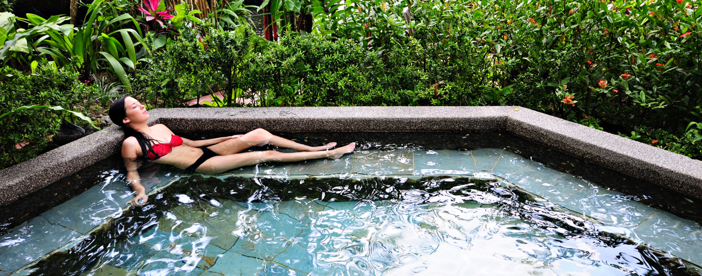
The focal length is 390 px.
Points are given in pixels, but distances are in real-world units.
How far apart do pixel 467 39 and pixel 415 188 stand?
196cm

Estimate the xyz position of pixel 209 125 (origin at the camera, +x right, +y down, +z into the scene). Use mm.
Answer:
(-1503, -136, 4156)

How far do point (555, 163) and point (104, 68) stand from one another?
619cm

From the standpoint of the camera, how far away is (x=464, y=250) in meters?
2.47

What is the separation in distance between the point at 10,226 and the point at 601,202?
4.15 meters

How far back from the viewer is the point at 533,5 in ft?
13.6

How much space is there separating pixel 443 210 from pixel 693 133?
2257mm

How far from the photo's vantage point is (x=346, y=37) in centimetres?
484

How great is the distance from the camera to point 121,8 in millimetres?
5695

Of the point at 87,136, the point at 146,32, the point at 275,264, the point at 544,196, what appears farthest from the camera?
the point at 146,32

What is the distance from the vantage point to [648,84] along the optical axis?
3.55 meters

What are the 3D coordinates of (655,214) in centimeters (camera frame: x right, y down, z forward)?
(210, 53, 270)

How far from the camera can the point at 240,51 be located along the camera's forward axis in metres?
4.44

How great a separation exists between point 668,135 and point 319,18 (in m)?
4.02

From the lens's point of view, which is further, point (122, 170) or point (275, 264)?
point (122, 170)

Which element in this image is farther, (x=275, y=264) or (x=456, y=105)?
(x=456, y=105)

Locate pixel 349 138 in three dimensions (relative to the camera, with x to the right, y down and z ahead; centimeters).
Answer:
(-1, 0, 400)

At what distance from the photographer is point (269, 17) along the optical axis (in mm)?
5902

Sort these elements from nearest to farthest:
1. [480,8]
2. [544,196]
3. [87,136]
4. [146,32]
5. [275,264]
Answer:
[275,264], [544,196], [87,136], [480,8], [146,32]

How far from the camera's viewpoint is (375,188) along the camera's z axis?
3.17m

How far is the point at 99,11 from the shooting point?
5590mm

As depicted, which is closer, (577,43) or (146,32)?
(577,43)

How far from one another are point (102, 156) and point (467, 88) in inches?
150
